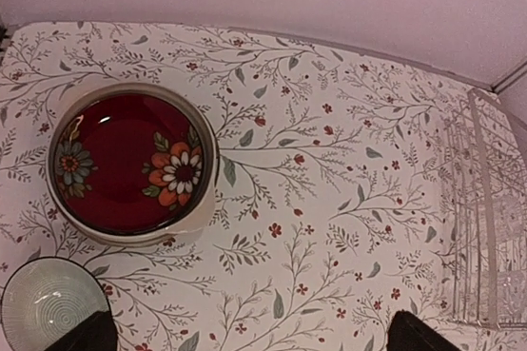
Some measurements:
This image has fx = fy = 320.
The sideways correction needed to align the end effector with the small whitish bowl at (51, 293) is twenty centimetres to the left.
The forward distance from the fingertips along the approach axis to the small whitish bowl at (51, 293) is thirteen centimetres.
